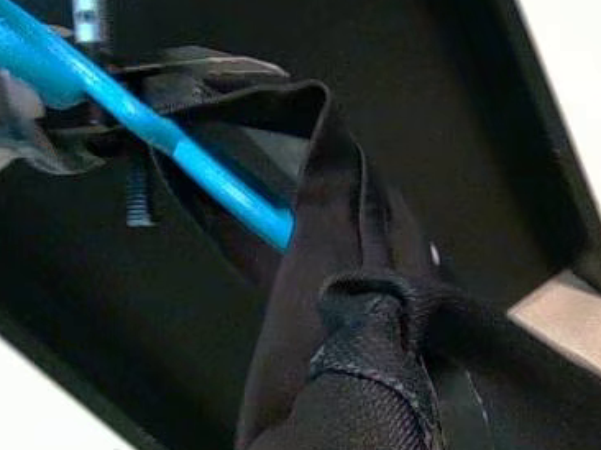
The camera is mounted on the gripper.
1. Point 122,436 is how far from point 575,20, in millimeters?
875
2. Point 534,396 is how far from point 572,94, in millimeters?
951
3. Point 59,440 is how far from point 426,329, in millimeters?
979
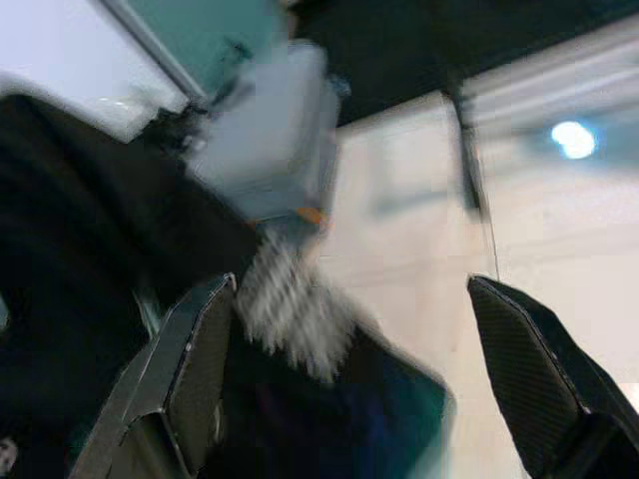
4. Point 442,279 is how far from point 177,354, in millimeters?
841
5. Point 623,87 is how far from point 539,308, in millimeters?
1075
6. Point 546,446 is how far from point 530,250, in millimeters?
832
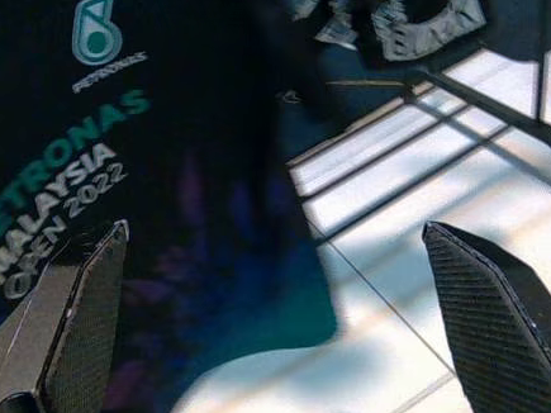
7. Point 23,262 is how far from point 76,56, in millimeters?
164
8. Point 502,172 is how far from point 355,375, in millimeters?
511
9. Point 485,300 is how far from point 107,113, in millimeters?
340
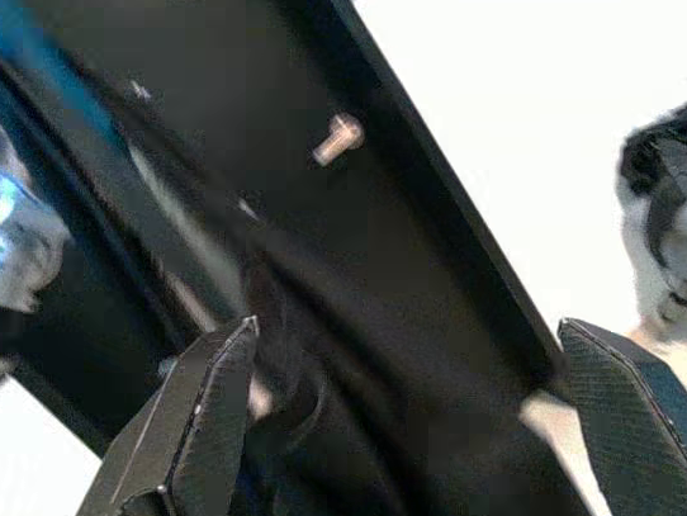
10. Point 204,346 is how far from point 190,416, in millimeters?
20
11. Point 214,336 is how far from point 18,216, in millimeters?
366
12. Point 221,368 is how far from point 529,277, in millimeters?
1070
